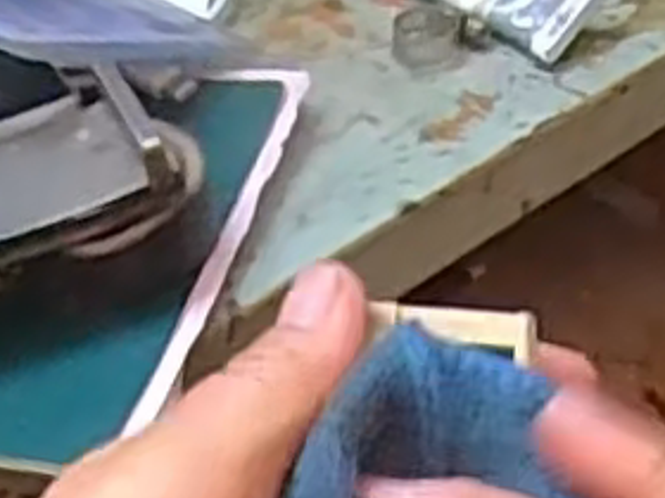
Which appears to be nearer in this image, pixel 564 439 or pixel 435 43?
pixel 564 439

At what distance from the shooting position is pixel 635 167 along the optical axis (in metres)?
0.526

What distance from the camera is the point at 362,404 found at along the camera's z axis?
0.237m

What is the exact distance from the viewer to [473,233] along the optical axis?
0.367 meters

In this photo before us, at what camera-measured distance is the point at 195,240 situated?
328mm

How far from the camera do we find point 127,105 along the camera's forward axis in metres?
0.325

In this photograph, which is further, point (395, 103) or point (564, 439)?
point (395, 103)

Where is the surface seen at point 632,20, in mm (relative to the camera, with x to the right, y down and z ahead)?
(86, -65, 408)

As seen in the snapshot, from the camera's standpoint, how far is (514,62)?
39.1 cm

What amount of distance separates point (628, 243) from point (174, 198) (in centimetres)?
25.0

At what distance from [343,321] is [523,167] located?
0.130 meters

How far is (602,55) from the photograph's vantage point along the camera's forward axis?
0.394m

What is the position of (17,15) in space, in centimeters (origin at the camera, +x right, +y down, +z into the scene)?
(-7.5, -5.6, 34.4)

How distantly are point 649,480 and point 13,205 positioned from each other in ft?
0.489

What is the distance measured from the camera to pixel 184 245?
0.326m

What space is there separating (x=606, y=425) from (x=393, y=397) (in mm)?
38

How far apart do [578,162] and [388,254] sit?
0.067 metres

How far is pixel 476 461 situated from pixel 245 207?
108 mm

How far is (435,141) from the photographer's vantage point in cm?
36.8

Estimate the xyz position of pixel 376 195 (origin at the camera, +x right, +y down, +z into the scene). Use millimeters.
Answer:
(11, -13, 351)
